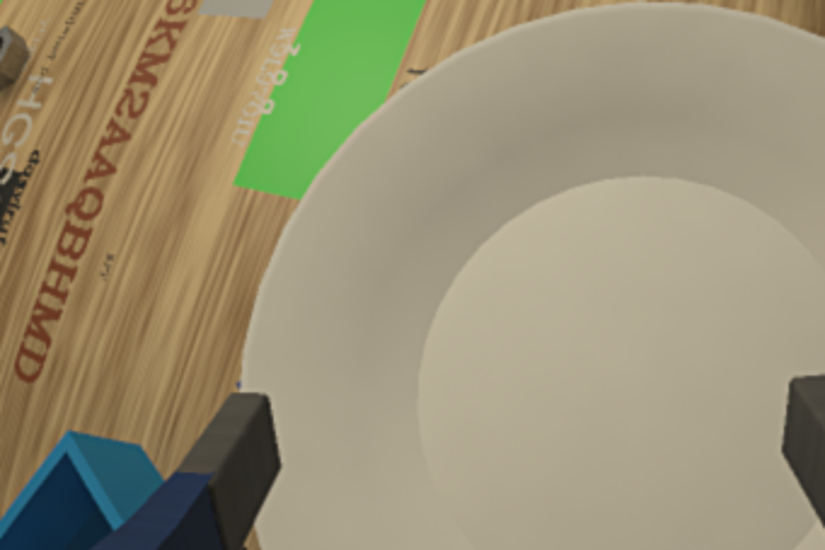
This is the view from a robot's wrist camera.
horizontal and vertical TCP correction for the nut (centimetres; count right and up as positive):
-24, 6
depth at the plate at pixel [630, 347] (centimetres):
20
lateral gap from the fingertips to the plate (centimetres; count right as positive):
3
lateral and vertical end effector move to the spot at pixel [676, 6] (centimetres; positive means right and up):
4, 8
distance camera to the nut (centimetres):
30
jaw tip to the spot at pixel [792, 83] distance (centimetres):
12
